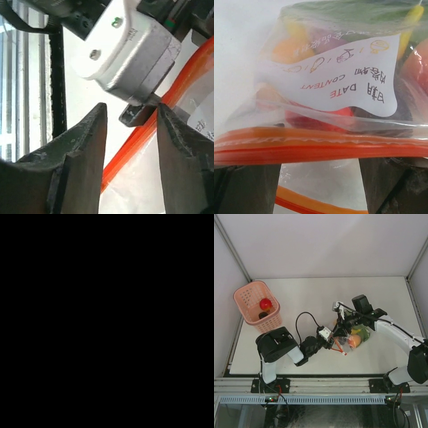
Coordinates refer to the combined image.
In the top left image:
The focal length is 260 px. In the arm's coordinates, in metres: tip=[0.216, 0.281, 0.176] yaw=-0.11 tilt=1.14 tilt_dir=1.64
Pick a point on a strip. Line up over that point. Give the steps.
Strip: at (184, 85)
Where the gripper would land: (146, 112)
Offset right in the picture ≈ 0.024 m
Offset up in the picture ≈ 0.020 m
Picture right, in the arm's axes = (cos(yaw), sin(yaw)) = (cos(-0.11), sin(-0.11)) = (0.994, -0.110)
Picture up, in the arm's axes = (-sin(yaw), cos(yaw)) = (0.110, 0.994)
Move = offset right × picture right + offset up × picture up = 0.024 × (0.994, -0.110) + 0.020 × (0.110, 0.994) = (0.026, 0.017) m
Target = tip + move = (0.216, 0.281) + (0.026, 0.017) = (0.242, 0.298) m
Distance to move = √(0.026² + 0.017²) = 0.031 m
Lined up already (within 0.02 m)? 0.031 ≥ 0.02, so no
